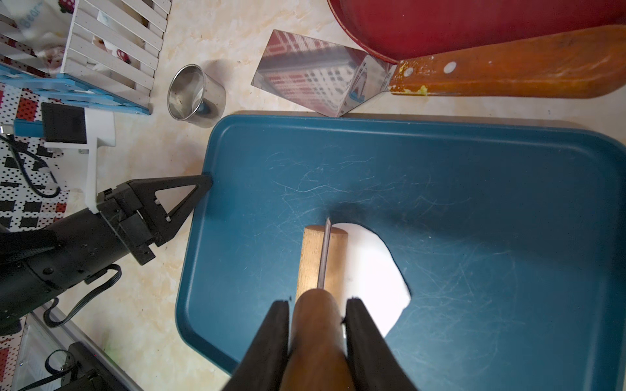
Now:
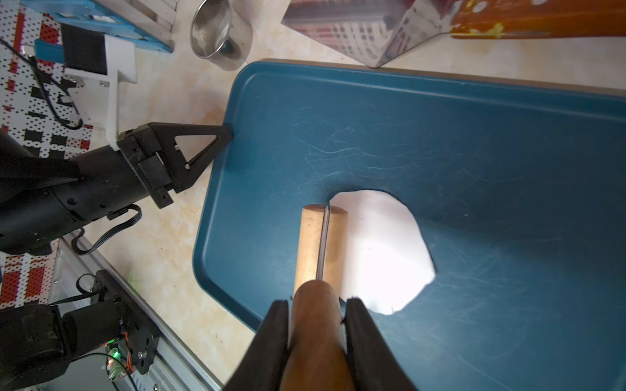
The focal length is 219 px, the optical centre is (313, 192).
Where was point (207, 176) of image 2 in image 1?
[187, 228]
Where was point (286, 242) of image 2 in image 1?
[270, 284]
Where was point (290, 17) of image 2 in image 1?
[258, 77]
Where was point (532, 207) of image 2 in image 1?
[482, 224]
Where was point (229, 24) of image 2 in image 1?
[203, 88]
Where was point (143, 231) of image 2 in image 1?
[123, 293]
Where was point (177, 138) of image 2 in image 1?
[157, 193]
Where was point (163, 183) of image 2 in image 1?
[144, 239]
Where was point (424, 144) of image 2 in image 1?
[384, 178]
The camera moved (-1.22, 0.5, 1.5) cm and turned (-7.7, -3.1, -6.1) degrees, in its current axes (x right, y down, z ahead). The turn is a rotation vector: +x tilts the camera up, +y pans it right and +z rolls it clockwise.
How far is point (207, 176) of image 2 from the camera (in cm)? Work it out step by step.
Same point in image 1: (187, 228)
Lens distortion: small
Corrected for the turn = (187, 228) rotated by (7.7, 3.1, 6.1) degrees = (202, 185)
Disparity in y = 185 - 176 = 9 px, too small to triangulate
Estimated depth ≈ 29.4 cm
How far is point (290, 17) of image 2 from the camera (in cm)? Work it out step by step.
Same point in image 1: (258, 77)
Lens distortion: small, but non-square pixels can throw off triangulation
Estimated depth ≈ 24.4 cm
